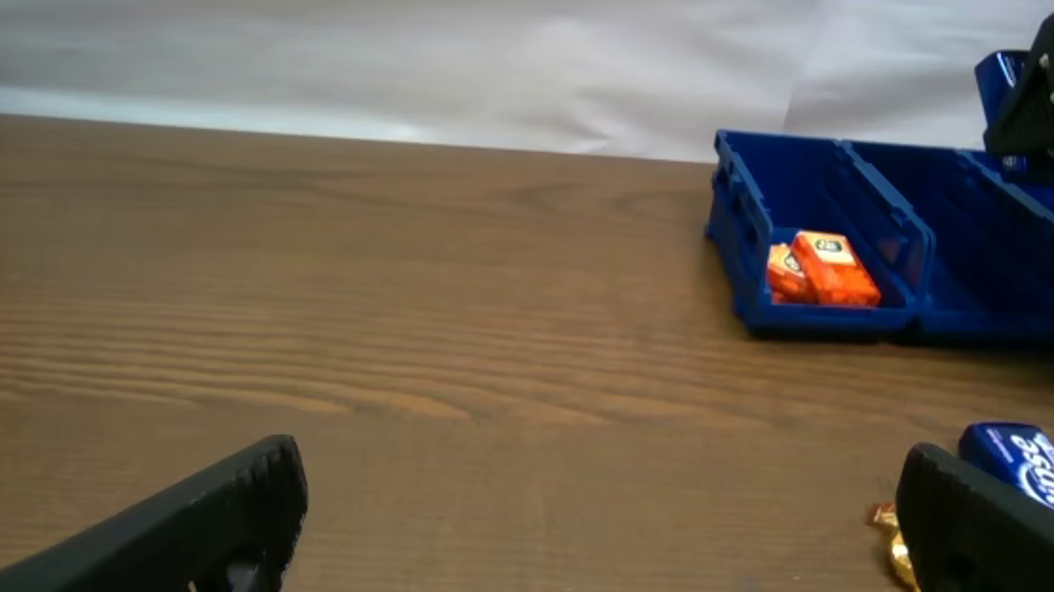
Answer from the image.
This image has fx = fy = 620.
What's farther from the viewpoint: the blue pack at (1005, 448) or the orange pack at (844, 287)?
The orange pack
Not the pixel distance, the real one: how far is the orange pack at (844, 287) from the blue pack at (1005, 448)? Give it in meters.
0.120 meters
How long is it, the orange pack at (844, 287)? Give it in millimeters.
54 millimeters
